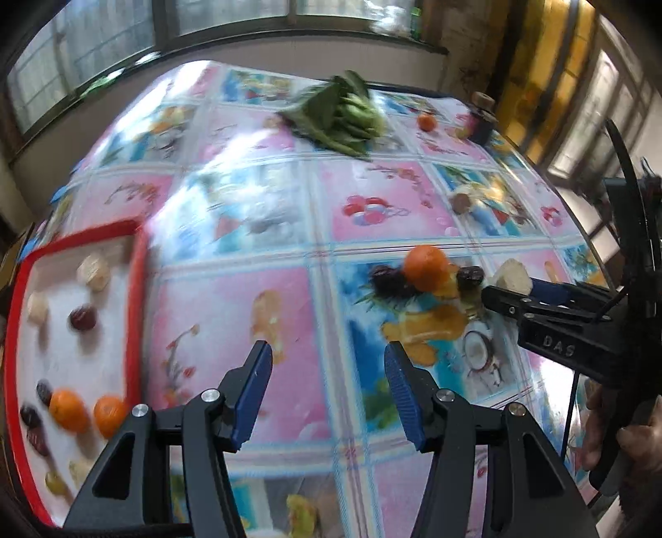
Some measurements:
- Estimate the camera's range to the surface at 228,456. Give it in inches. Round it.
- 5 inches.
- Please report the distance between the lens and the surface at 327,364. Give it in inches. Round it.
- 6 inches.
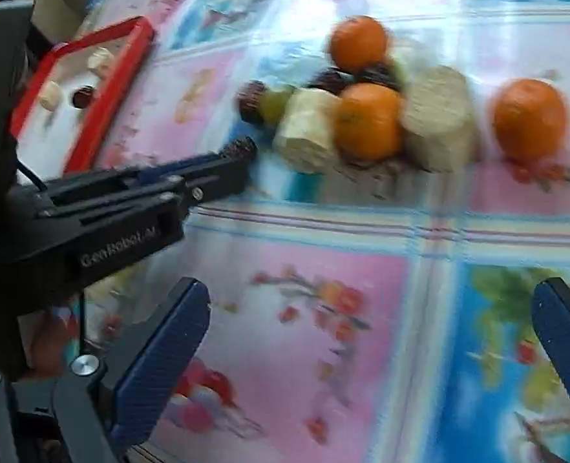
- Estimate the camera's range to the surface at 397,22. Give it in inches. Round it.
- 9 inches.
- Please report the distance between the lens and the surface at 432,131. Give it in inches. Round it.
- 6 inches.
